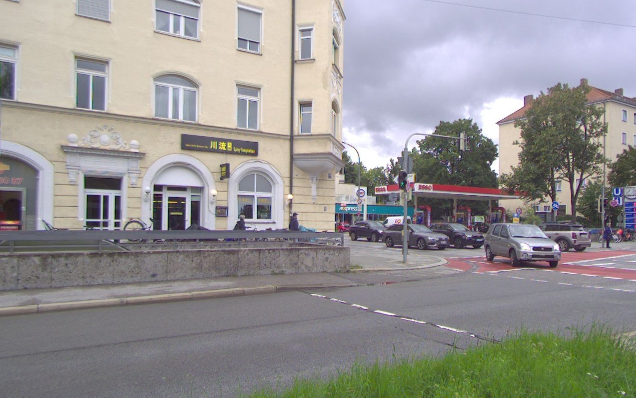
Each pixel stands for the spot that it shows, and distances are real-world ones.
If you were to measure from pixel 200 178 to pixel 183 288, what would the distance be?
35.3ft

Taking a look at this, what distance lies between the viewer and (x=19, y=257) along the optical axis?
29.0 feet

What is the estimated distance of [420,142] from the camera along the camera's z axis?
77630mm

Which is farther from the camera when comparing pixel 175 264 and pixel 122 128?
pixel 122 128

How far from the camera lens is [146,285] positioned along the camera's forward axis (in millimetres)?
9402

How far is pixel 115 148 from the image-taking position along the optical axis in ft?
57.0

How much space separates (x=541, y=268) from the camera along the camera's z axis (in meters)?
14.2

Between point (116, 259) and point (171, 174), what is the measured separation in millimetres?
9472

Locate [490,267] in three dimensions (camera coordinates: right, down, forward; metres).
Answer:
(5.65, 2.15, 14.30)

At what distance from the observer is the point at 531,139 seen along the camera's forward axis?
3935 cm

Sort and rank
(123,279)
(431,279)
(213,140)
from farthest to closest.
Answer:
1. (213,140)
2. (431,279)
3. (123,279)

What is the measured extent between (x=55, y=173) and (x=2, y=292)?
9239 millimetres

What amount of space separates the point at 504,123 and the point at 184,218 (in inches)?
2379

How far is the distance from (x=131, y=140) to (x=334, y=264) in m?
10.3

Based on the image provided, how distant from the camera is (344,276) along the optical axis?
457 inches

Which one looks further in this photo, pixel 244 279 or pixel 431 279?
pixel 431 279

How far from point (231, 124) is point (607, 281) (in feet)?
50.2

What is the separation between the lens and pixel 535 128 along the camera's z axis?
41.2m

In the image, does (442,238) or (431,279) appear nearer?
(431,279)

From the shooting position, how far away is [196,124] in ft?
62.7

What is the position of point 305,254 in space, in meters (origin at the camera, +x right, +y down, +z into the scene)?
(-0.34, 1.50, 12.25)

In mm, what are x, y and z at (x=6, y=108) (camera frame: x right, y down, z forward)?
(-11083, -3106, 15717)

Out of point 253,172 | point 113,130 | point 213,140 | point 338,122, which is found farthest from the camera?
point 338,122
